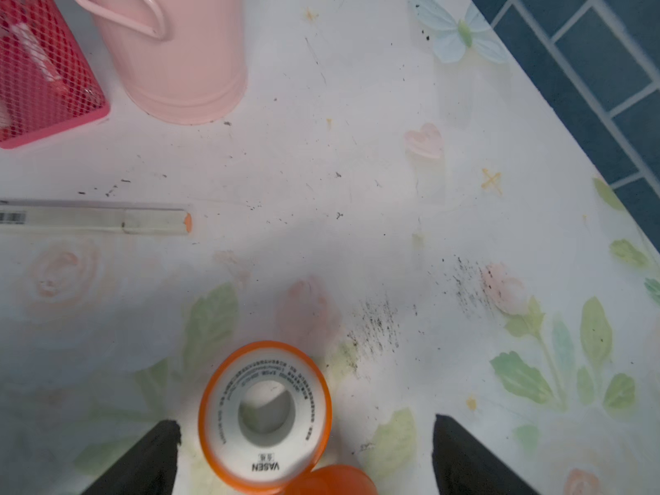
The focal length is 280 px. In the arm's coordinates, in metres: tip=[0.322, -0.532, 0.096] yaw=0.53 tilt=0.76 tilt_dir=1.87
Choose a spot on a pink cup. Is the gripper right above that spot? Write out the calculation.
Pink cup: pixel (177, 64)
Where the gripper would land: (277, 388)
Error right in the image ≈ -0.064 m
Error up in the image ≈ 0.165 m
Image right, in the arm's axes = (cos(yaw), sin(yaw)) = (cos(0.53), sin(0.53)) = (0.863, 0.506)
Image up, in the arm's axes = (-sin(yaw), cos(yaw)) = (-0.506, 0.863)
Move = error right · image right + error up · image up = -0.064 · (0.863, 0.506) + 0.165 · (-0.506, 0.863) = (-0.139, 0.110) m
Target = tip + move = (0.322, -0.532) + (-0.139, 0.110) = (0.183, -0.422) m
Distance to move = √((-0.139)² + 0.110²) = 0.177 m
Lined up (within 0.02 m)? 0.177 ≥ 0.02, so no
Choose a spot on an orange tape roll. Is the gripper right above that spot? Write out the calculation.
Orange tape roll: pixel (264, 415)
Where the gripper would land: (277, 388)
Error right in the image ≈ -0.007 m
Error up in the image ≈ -0.013 m
Image right, in the arm's axes = (cos(yaw), sin(yaw)) = (cos(0.53), sin(0.53)) = (0.863, 0.506)
Image up, in the arm's axes = (-sin(yaw), cos(yaw)) = (-0.506, 0.863)
Move = error right · image right + error up · image up = -0.007 · (0.863, 0.506) + (-0.013) · (-0.506, 0.863) = (0.001, -0.015) m
Target = tip + move = (0.322, -0.532) + (0.001, -0.015) = (0.323, -0.547) m
Distance to move = √(0.001² + (-0.015)²) = 0.015 m
Lined up (within 0.02 m)? 0.015 < 0.02, so yes
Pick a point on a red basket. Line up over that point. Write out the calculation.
Red basket: pixel (3, 69)
Where the gripper would land: (277, 388)
Error right in the image ≈ -0.148 m
Error up in the image ≈ 0.151 m
Image right, in the arm's axes = (cos(yaw), sin(yaw)) = (cos(0.53), sin(0.53)) = (0.863, 0.506)
Image up, in the arm's axes = (-sin(yaw), cos(yaw)) = (-0.506, 0.863)
Move = error right · image right + error up · image up = -0.148 · (0.863, 0.506) + 0.151 · (-0.506, 0.863) = (-0.204, 0.055) m
Target = tip + move = (0.322, -0.532) + (-0.204, 0.055) = (0.118, -0.477) m
Distance to move = √((-0.204)² + 0.055²) = 0.211 m
Lined up to begin with (within 0.02 m)? 0.211 ≥ 0.02, so no
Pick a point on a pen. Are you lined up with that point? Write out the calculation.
Pen: pixel (67, 219)
Where the gripper would land: (277, 388)
Error right in the image ≈ -0.127 m
Error up in the image ≈ 0.092 m
Image right, in the arm's axes = (cos(yaw), sin(yaw)) = (cos(0.53), sin(0.53)) = (0.863, 0.506)
Image up, in the arm's axes = (-sin(yaw), cos(yaw)) = (-0.506, 0.863)
Move = error right · image right + error up · image up = -0.127 · (0.863, 0.506) + 0.092 · (-0.506, 0.863) = (-0.156, 0.015) m
Target = tip + move = (0.322, -0.532) + (-0.156, 0.015) = (0.166, -0.517) m
Distance to move = √((-0.156)² + 0.015²) = 0.157 m
Lined up (within 0.02 m)? 0.157 ≥ 0.02, so no
